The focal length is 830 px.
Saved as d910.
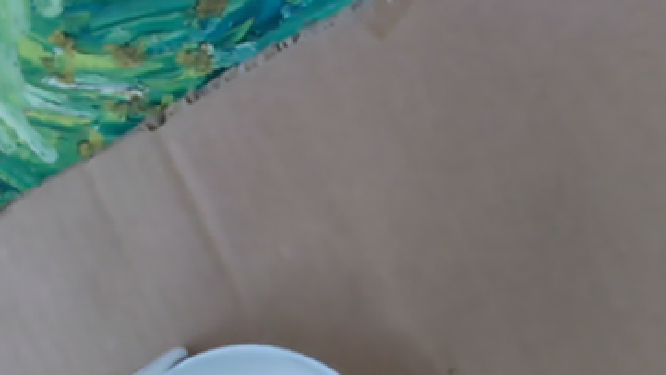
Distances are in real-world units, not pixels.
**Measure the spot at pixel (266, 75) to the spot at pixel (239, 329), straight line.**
91 mm

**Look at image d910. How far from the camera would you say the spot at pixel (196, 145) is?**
295 mm

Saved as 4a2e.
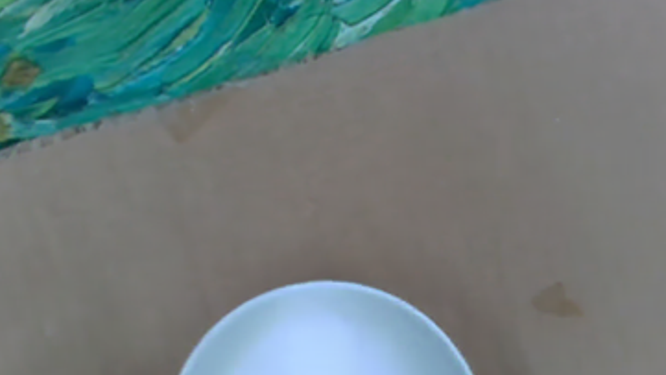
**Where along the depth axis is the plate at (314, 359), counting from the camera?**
274 mm

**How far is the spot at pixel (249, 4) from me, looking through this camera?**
293 mm

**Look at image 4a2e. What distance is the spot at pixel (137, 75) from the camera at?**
292 mm

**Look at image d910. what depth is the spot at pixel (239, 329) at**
297 mm

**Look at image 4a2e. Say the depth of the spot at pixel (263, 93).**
288 mm

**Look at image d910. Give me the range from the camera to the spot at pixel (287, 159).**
287 mm

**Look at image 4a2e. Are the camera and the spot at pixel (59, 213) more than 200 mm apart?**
yes

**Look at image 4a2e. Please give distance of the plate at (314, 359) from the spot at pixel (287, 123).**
81 mm

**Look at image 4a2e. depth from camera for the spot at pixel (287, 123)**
287 mm

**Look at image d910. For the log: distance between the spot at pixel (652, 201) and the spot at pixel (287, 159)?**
119 mm

